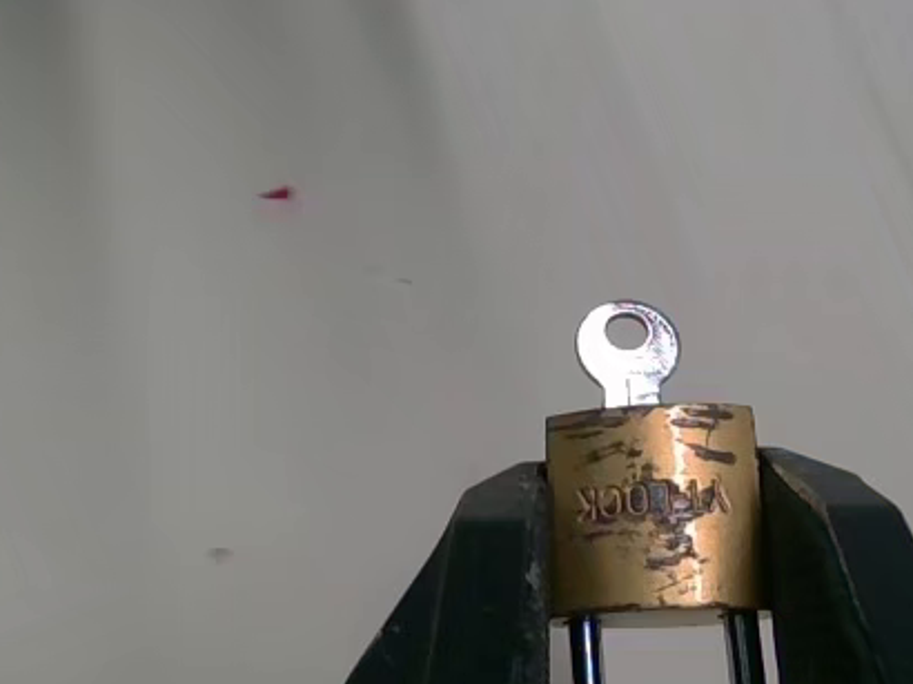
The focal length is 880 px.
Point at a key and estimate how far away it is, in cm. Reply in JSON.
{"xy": [629, 353], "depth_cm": 10.7}
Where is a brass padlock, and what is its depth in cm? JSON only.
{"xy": [651, 506], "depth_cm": 8.9}
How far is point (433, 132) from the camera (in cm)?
23.7
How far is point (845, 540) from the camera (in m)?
0.073
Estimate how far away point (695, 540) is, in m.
0.088
